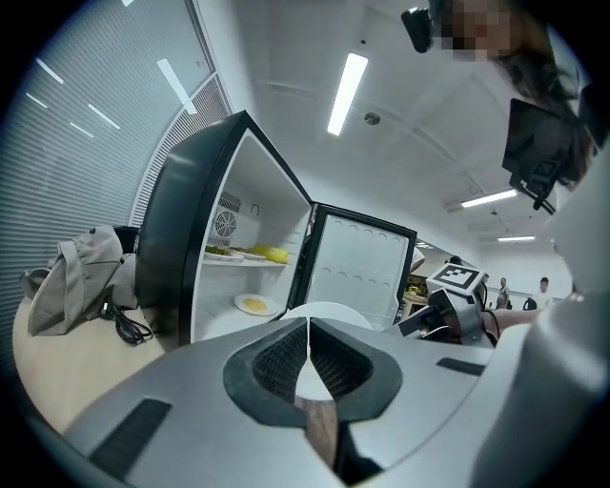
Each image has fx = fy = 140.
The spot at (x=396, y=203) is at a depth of 2.9 m.
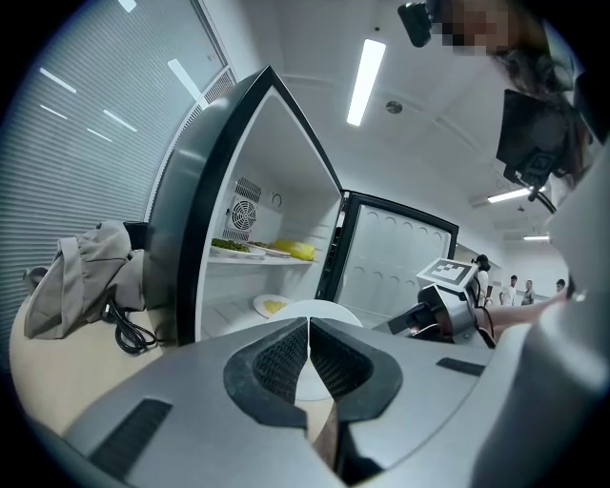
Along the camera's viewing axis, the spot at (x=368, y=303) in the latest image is 0.4 m out.
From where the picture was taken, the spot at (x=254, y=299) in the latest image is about 0.4 m away.
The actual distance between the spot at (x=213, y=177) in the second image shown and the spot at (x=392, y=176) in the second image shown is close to 3.3 m.
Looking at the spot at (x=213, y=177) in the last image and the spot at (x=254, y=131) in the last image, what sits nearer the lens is the spot at (x=213, y=177) in the last image.
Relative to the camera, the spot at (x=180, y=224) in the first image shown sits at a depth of 0.2 m.
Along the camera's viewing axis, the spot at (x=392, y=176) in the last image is 2.5 m out.
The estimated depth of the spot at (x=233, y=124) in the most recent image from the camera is 0.1 m.
